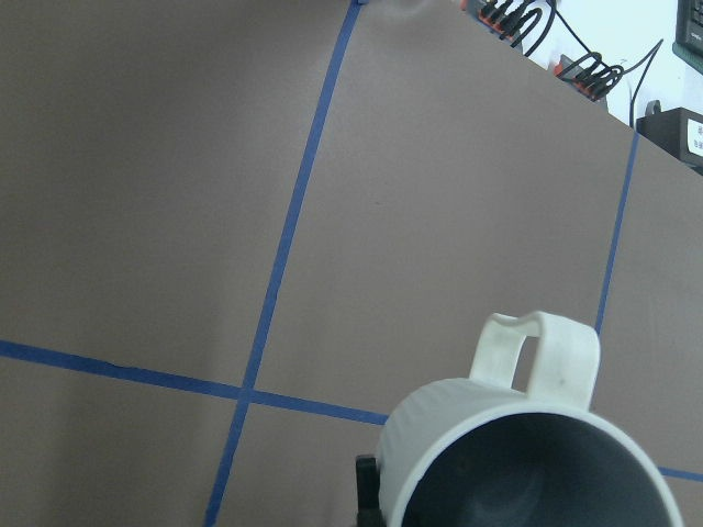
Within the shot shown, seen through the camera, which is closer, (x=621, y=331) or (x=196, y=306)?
(x=196, y=306)

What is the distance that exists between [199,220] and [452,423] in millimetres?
280

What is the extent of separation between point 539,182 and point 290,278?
30.5 cm

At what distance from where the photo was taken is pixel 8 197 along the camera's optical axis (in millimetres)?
330

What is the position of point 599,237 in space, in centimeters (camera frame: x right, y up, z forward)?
(29.1, 3.4, 60.1)

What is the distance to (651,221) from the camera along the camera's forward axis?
2.130 ft

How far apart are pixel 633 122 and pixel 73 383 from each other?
0.826 m

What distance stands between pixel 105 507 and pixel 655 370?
63.3cm

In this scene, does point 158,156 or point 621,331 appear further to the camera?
point 621,331

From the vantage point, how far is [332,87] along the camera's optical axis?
43.9 centimetres

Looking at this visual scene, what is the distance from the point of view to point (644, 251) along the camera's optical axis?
0.642 metres

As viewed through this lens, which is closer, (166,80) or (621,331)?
(166,80)

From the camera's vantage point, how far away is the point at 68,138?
346 millimetres

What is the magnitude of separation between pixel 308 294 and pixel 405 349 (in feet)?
0.364

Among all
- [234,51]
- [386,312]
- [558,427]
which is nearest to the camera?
[558,427]

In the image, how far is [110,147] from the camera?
35.8 cm

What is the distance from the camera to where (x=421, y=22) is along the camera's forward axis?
0.483 metres

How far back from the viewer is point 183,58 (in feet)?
1.253

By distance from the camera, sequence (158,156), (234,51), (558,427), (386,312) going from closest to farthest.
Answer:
(558,427), (158,156), (234,51), (386,312)

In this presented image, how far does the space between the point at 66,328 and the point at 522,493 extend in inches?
11.79

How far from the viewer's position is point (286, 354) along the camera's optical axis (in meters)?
0.417

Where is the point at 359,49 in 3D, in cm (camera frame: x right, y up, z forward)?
(0.7, 19.2, 45.2)

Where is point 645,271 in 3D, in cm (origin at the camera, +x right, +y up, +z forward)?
(36.9, -0.7, 64.2)
